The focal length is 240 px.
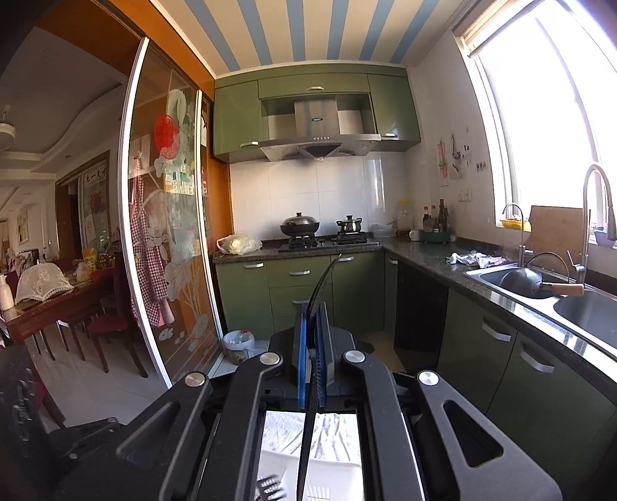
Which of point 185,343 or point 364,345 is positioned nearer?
point 185,343

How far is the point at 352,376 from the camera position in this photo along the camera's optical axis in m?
0.07

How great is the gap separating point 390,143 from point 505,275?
1.56 m

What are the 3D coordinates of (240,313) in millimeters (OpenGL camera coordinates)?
(-528, -477, -1822)

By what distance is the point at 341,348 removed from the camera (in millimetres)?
98

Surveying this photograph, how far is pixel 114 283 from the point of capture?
4.034 ft

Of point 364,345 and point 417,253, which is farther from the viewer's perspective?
point 364,345

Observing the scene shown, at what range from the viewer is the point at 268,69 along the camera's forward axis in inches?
62.80

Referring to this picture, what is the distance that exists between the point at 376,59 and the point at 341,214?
155.0 cm

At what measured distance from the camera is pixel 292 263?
1727 millimetres

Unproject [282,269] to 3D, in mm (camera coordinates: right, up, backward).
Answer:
(-174, -110, -1738)

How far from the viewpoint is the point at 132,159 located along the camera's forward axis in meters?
0.84

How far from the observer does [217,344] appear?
5.522 ft

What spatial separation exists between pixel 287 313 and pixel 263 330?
0.866 feet

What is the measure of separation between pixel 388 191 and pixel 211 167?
1.65 m

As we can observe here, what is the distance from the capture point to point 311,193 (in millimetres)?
2186

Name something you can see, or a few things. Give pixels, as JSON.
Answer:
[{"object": "fork", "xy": [312, 385]}]

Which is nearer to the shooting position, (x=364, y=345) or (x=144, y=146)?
(x=144, y=146)
